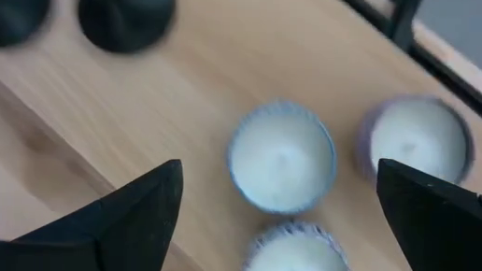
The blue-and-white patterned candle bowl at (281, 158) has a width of 0.060 m.
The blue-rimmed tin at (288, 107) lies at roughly 0.171 m from the camera.
